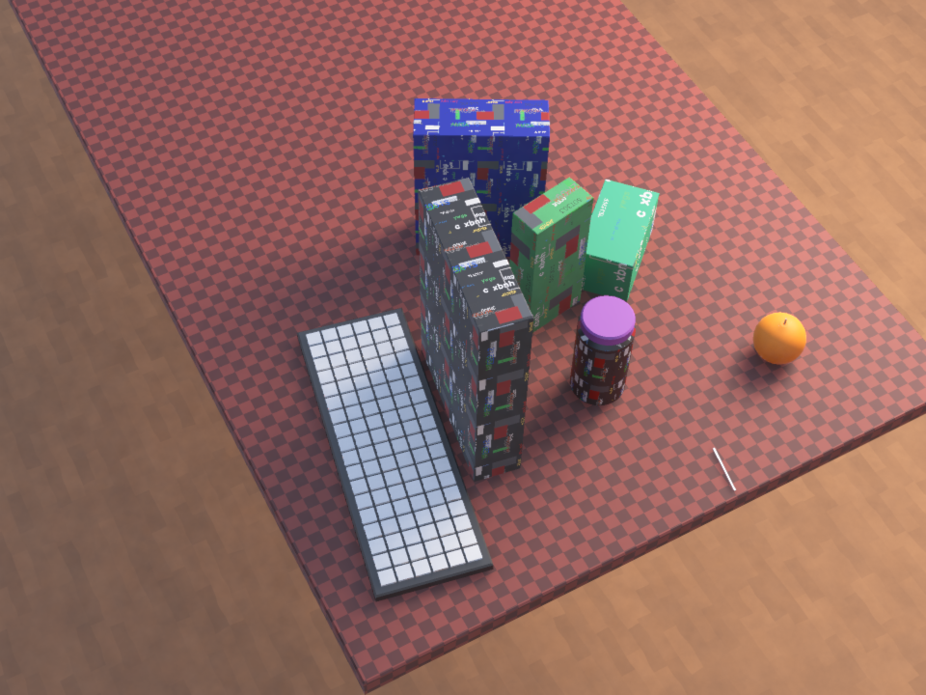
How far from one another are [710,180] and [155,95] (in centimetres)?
75.9

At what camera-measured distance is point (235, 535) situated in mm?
2347

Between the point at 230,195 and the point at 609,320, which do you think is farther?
the point at 230,195

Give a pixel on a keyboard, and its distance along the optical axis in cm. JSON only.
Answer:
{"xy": [393, 456], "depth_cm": 152.7}

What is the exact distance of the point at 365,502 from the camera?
149.3 centimetres

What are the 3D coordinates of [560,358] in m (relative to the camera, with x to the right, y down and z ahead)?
(0.116, 0.013, 1.628)

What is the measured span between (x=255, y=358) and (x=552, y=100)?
0.569 meters

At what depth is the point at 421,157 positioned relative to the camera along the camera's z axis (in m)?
1.572

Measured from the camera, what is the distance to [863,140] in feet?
9.535

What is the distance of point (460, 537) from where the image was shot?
1.470m

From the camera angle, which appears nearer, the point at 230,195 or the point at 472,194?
the point at 472,194

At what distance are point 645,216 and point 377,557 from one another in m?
0.537

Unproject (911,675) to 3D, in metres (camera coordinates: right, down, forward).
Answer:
(0.724, 0.529, 2.215)

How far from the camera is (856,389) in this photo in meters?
1.607

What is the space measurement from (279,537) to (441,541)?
930 mm

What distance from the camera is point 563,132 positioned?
6.046 ft

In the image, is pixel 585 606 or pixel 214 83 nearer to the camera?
pixel 214 83

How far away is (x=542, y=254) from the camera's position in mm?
1531
